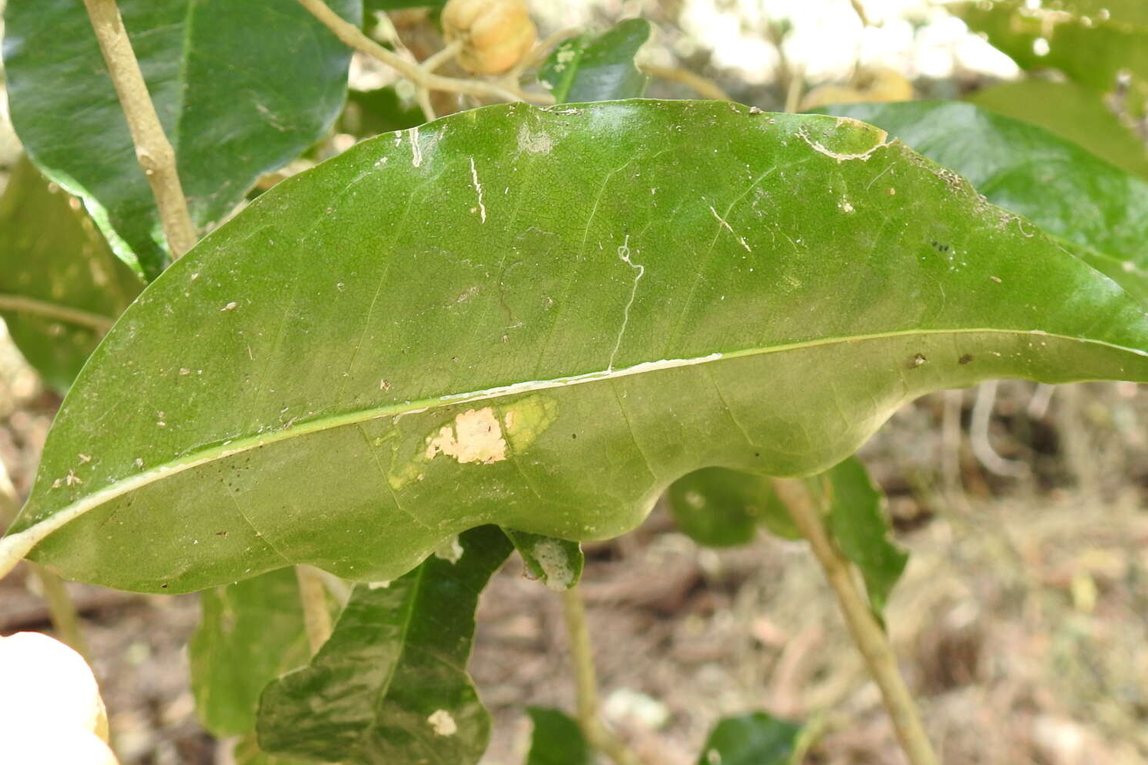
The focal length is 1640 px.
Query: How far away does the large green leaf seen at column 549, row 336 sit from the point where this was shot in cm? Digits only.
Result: 15.0
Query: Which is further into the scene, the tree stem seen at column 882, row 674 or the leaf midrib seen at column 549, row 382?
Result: tree stem
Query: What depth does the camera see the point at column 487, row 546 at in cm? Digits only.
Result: 18.5
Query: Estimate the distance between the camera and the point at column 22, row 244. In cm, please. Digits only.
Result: 27.2
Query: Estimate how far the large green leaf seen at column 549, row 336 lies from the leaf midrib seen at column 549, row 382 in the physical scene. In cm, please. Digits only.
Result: 0.4
